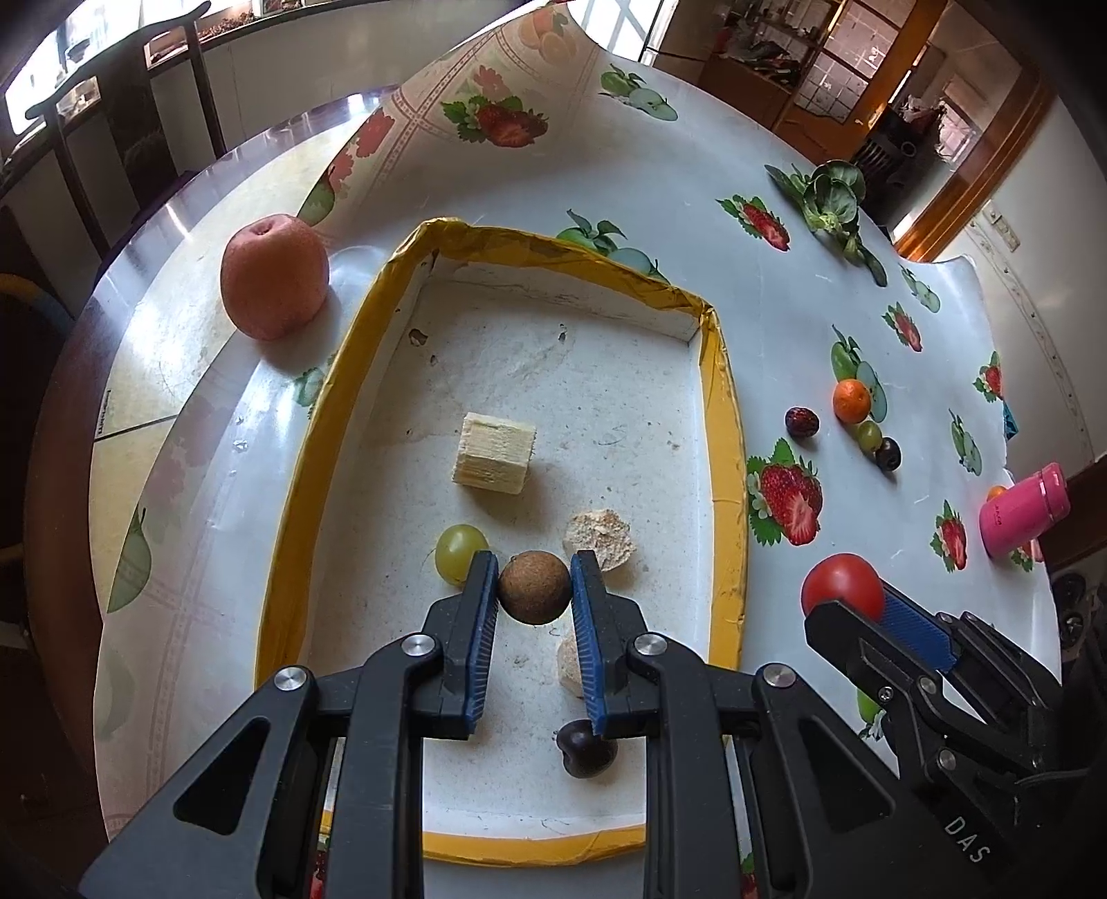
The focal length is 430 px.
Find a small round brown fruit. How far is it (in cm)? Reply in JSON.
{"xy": [536, 591], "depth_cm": 10.8}
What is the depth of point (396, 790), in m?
0.044
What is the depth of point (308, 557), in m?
0.150
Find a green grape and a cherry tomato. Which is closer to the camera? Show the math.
Green grape: pixel (459, 541), depth ≈ 17.0 cm
Cherry tomato: pixel (843, 575), depth ≈ 10.8 cm
Compare the depths: 10.8 < 17.0
Closer: cherry tomato
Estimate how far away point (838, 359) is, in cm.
29.8
